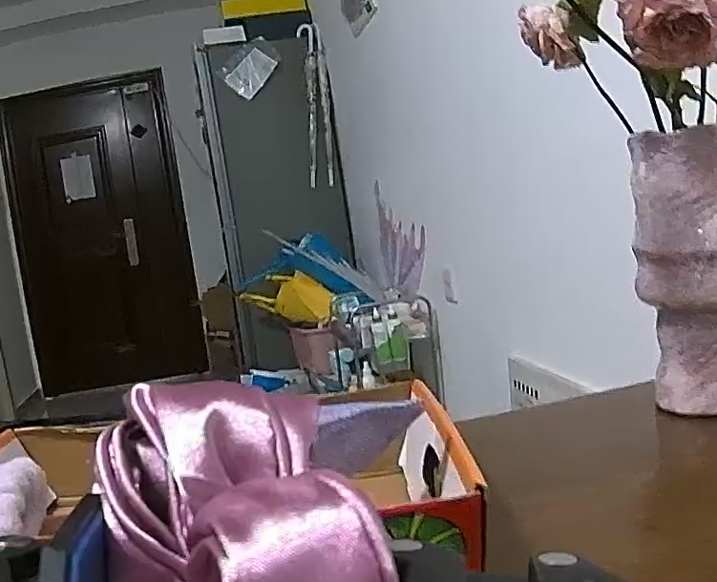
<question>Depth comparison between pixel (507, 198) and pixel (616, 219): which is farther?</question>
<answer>pixel (507, 198)</answer>
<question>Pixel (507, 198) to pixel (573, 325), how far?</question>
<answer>0.34 m</answer>
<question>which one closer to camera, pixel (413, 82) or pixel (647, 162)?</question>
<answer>pixel (647, 162)</answer>
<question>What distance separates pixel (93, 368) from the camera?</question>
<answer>4.50 m</answer>
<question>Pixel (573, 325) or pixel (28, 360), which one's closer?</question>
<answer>pixel (573, 325)</answer>
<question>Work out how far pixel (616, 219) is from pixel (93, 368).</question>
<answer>4.11 m</answer>
